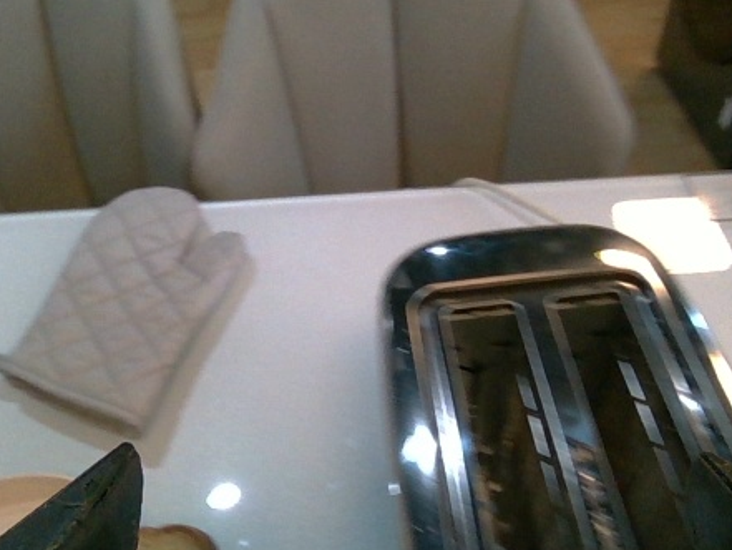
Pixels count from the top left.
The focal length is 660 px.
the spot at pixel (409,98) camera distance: 81.6 centimeters
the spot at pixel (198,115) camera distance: 78.7 centimeters
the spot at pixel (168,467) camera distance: 48.3 centimeters
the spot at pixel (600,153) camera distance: 74.6 centimeters
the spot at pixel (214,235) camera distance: 63.3 centimeters
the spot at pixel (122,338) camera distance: 53.3 centimeters
